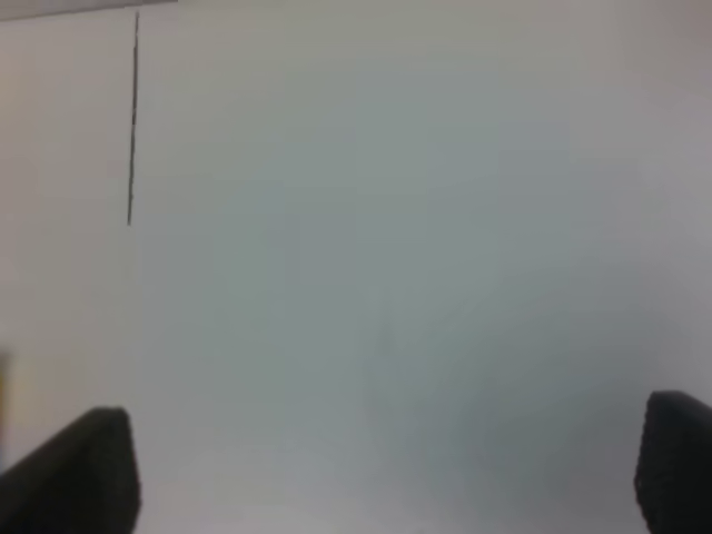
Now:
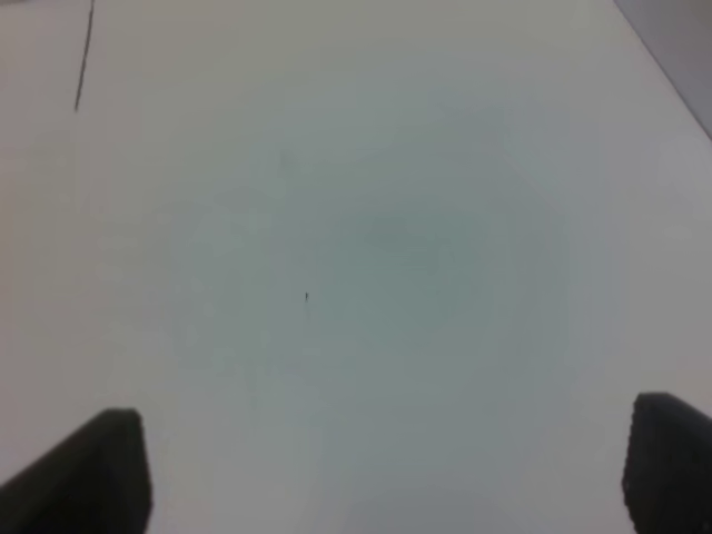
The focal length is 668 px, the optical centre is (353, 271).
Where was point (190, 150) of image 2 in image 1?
[276, 304]
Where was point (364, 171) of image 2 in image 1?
[493, 367]
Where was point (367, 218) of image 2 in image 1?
[497, 449]
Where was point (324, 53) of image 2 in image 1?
[441, 147]
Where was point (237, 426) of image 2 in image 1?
out of view
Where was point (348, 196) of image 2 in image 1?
[473, 407]
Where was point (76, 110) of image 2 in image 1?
[133, 220]
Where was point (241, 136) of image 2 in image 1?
[338, 286]
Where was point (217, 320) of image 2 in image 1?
out of view
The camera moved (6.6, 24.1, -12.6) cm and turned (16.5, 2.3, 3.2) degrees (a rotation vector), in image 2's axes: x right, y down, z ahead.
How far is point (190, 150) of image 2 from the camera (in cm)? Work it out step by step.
Match in image 1: (276, 304)
Lens distortion: small
Without the rotation = (276, 304) rotated by (-16.5, -2.3, -3.2) degrees = (251, 511)
Shift in y = 511 - 150 = 361 px
Pixels from centre = 511 - 271 = 240 px
Depth = (focal length * move down - pixels from centre * move ahead) / shift = (668 * 24.1 - 240 * (-12.6)) / 361 = (16098.8 - (-3024)) / 361 = 19122.8 / 361 = 53.0 cm
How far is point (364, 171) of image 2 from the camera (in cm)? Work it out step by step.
Match in image 1: (493, 367)
Lens distortion: small
Without the rotation = (493, 367) rotated by (-16.5, -2.3, -3.2) degrees = (487, 568)
Shift in y = 568 - 171 = 397 px
Pixels from centre = 568 - 271 = 297 px
Depth = (focal length * move down - pixels from centre * move ahead) / shift = (668 * 24.1 - 297 * (-12.6)) / 397 = (16098.8 - (-3742.2)) / 397 = 19841 / 397 = 50.0 cm
